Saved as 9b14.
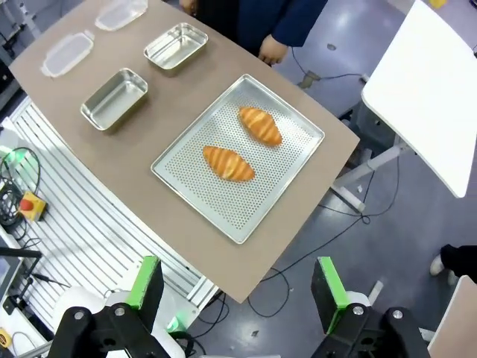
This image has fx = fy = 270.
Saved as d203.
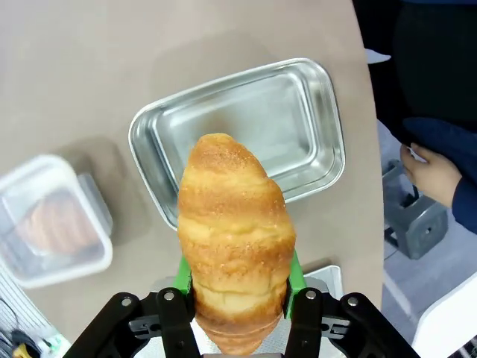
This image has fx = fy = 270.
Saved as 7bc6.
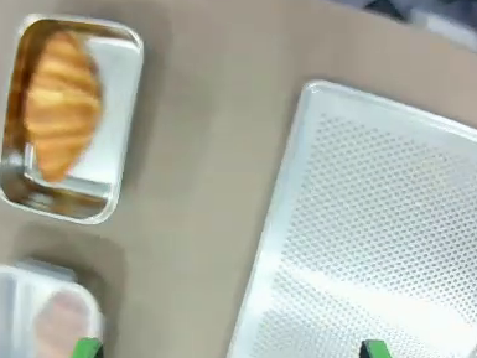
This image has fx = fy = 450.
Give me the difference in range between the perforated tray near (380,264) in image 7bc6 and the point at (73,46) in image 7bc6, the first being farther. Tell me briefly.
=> Just about 0.06 m.
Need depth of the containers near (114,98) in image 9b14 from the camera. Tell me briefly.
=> 0.71 m from the camera.
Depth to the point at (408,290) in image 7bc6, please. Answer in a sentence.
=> I'd estimate 0.47 m.
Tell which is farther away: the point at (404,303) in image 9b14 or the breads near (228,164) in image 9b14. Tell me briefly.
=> Probably the point at (404,303) in image 9b14.
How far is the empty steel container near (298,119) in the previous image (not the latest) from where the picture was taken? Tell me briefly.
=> Somewhere near 0.28 m.
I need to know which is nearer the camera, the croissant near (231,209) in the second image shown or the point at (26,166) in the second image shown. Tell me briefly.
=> The croissant near (231,209) in the second image shown.
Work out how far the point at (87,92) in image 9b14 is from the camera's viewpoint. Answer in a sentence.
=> It's 0.71 m away.
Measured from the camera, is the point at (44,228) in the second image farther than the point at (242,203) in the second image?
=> yes
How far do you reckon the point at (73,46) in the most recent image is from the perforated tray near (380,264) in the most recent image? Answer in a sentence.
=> They're about 0.39 m apart.
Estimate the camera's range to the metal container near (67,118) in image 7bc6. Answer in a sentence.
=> It's 0.40 m away.
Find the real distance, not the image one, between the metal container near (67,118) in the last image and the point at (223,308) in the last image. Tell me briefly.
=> Around 0.26 m, point to point.
